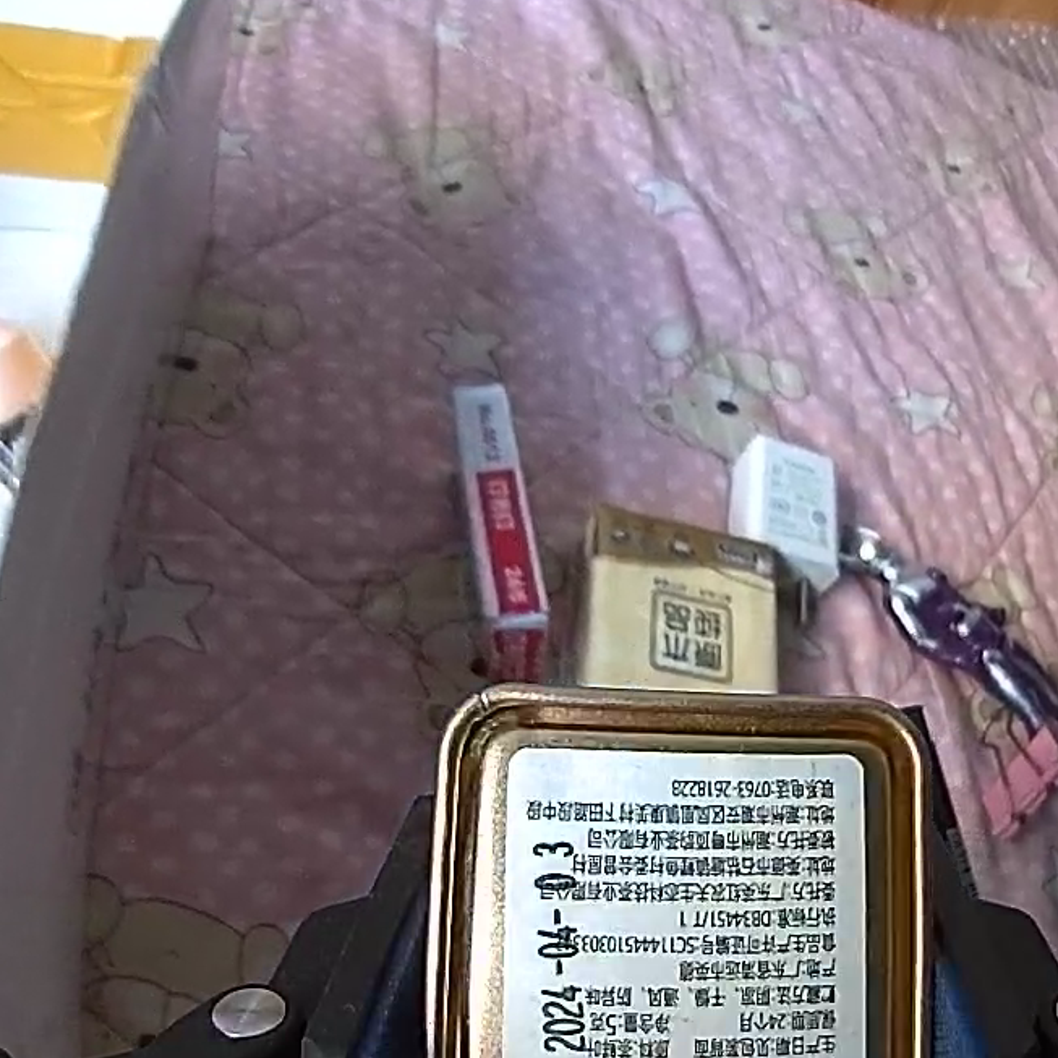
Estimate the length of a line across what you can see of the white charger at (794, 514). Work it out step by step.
Real size ≈ 3.3 cm
Endpoints: (728, 517), (836, 513)
Apparent size = sqrt((836 - 728)^2 + (517 - 513)^2) = 108 px
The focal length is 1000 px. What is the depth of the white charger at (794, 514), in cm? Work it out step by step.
Distance = focal length * real size / apparent size = 1000 * 3.3 / 108 = 30.6 cm
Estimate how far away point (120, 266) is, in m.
0.154
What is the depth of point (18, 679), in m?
0.118
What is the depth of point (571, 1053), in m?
0.080
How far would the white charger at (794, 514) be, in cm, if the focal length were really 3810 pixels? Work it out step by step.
Distance = focal length * real size / apparent size = 3810 * 3.3 / 108 = 116.4 cm
